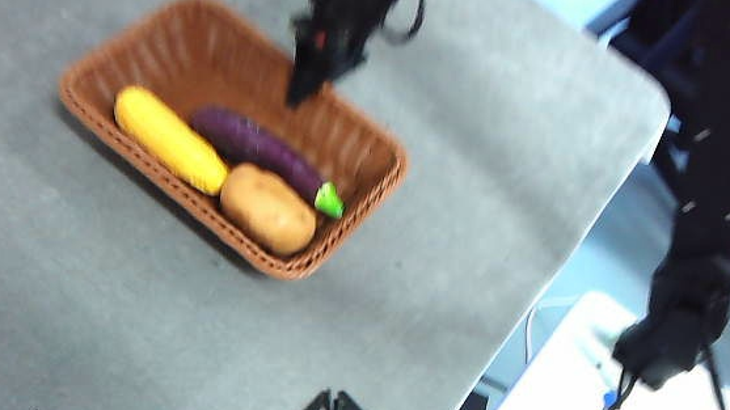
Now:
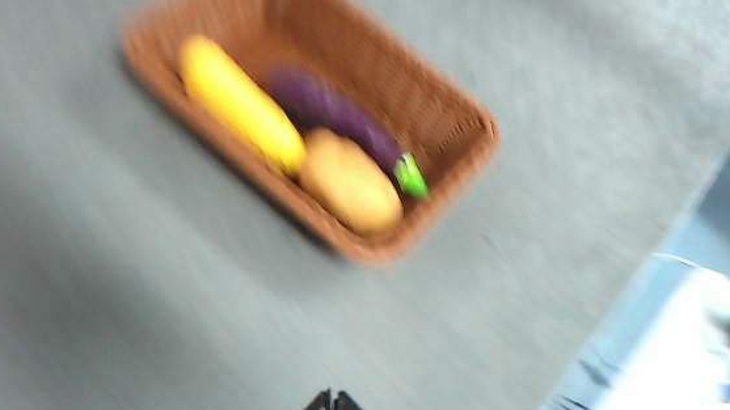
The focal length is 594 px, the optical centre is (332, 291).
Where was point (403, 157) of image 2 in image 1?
[322, 187]
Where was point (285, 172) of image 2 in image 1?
[210, 201]
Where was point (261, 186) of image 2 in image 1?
[189, 215]
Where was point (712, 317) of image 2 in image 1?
[598, 334]
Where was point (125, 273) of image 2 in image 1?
[53, 292]
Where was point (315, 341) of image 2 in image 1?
[235, 355]
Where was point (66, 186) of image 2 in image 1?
[0, 212]
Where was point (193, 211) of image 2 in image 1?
[122, 236]
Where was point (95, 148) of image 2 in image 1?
[30, 178]
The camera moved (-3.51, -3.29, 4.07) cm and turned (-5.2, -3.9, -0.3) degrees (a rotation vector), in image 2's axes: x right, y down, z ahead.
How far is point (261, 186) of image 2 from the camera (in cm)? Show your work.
Match in image 1: (189, 215)
Lens distortion: small
Without the rotation = (189, 215) rotated by (5.2, 3.9, 0.3) degrees = (230, 160)
Shift in x = 230 − 261 = -31 px
Pixels from centre = 230 − 332 = -102 px
Depth = (focal length × move right − pixels from centre × move ahead) / shift = (594 × (-3.51) − (-102) × 4.07) / (-31) = (-2084.94 − (-415.14)) / (-31) = -1669.8 / (-31) = 53.9 cm
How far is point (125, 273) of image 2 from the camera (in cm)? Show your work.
Match in image 1: (53, 292)
Lens distortion: small
Without the rotation = (53, 292) rotated by (5.2, 3.9, 0.3) degrees = (100, 237)
Shift in y = 237 − 273 = -36 px
Pixels from centre = 237 − 291 = -54 px
Depth = (focal length × move down − pixels from centre × move ahead) / shift = (594 × (-3.29) − (-54) × 4.07) / (-36) = (-1954.26 − (-219.78)) / (-36) = -1734.48 / (-36) = 48.2 cm
